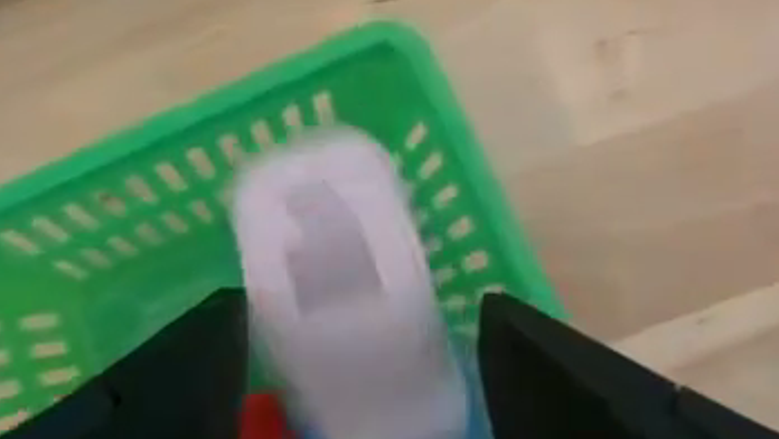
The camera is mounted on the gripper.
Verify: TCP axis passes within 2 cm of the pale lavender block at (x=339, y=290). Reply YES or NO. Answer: YES
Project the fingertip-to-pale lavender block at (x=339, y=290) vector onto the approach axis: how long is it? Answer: About 2.9 cm
